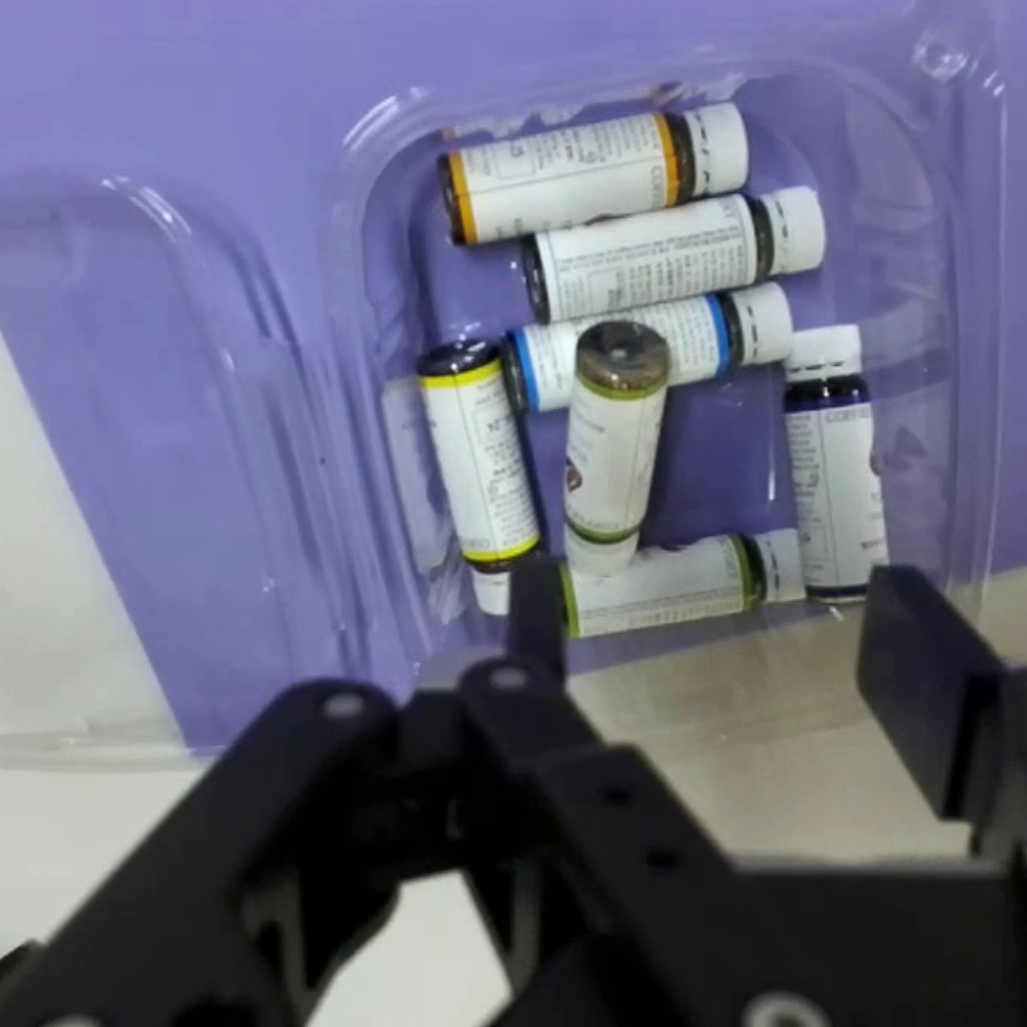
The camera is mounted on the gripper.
**I need the length of the small bottle at pixel (573, 175). Roughly is fine. Answer in a sentence.**
The true length of the small bottle at pixel (573, 175), not its pixel size, is 8 cm.

**What's the camera depth reading for the small bottle at pixel (573, 175)? Roughly is fine. Answer in a sentence.**
The camera is separated from the small bottle at pixel (573, 175) by 27 cm.

**Is the breadth of the small bottle at pixel (573, 175) smaller than 4.3 cm?**
Yes

**Checking: how far is the container at pixel (104, 453) from my camera right now? Roughly is fine. Answer in a sentence.**
From where the picture was taken, the container at pixel (104, 453) is about 31 cm away.

**Could you tell me how far apart the small bottle at pixel (573, 175) and the container at pixel (104, 453) really are? Roughly is fine. Answer in a sentence.**
distance from the small bottle at pixel (573, 175) to the container at pixel (104, 453) is roughly 16 cm

